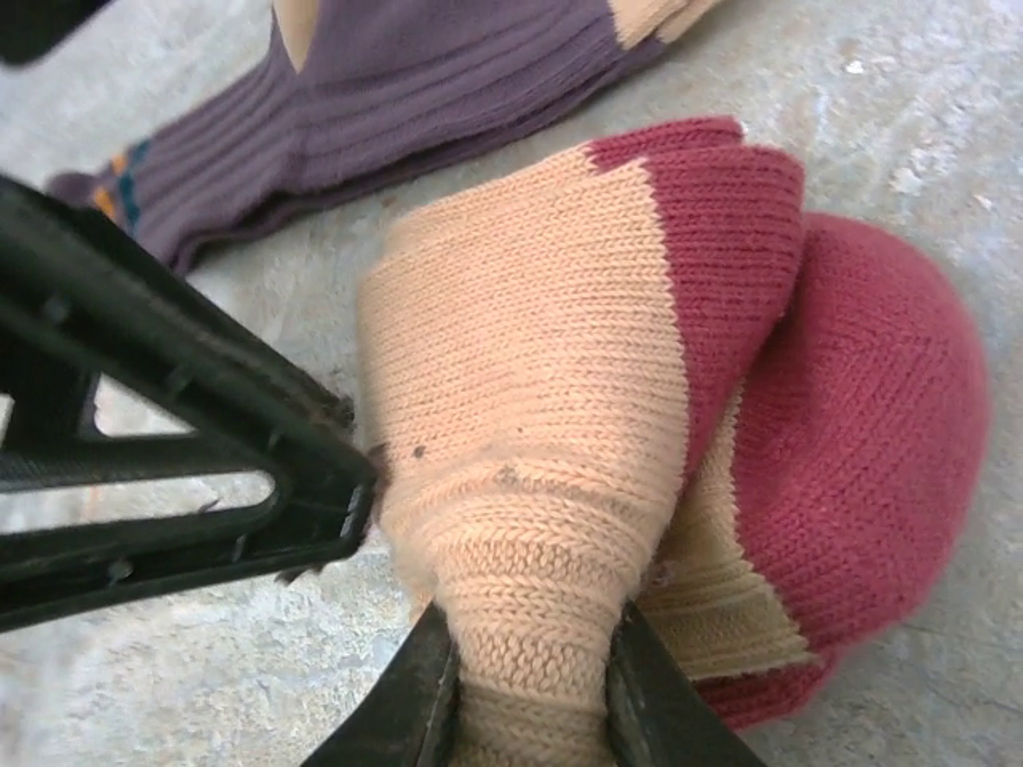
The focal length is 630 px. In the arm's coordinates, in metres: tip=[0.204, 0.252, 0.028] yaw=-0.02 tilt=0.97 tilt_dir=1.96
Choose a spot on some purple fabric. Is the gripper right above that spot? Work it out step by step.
Purple fabric: pixel (409, 88)
Going straight down, the gripper lands at: (531, 612)
Offset right in the picture ~ -0.045 m
Offset up in the picture ~ 0.145 m
Picture right, in the arm's axes = (cos(yaw), sin(yaw)) = (cos(-0.02), sin(-0.02)) = (1.000, -0.020)
Picture up, in the arm's axes = (-sin(yaw), cos(yaw)) = (0.020, 1.000)
Move = offset right * picture right + offset up * picture up = -0.045 * (1.000, -0.020) + 0.145 * (0.020, 1.000) = (-0.042, 0.146) m
New position = tip + move = (0.204, 0.252) + (-0.042, 0.146) = (0.162, 0.398) m
Distance to move = sqrt((-0.042)**2 + 0.146**2) = 0.152 m
Lined up (within 0.02 m)? 0.152 >= 0.02, so no
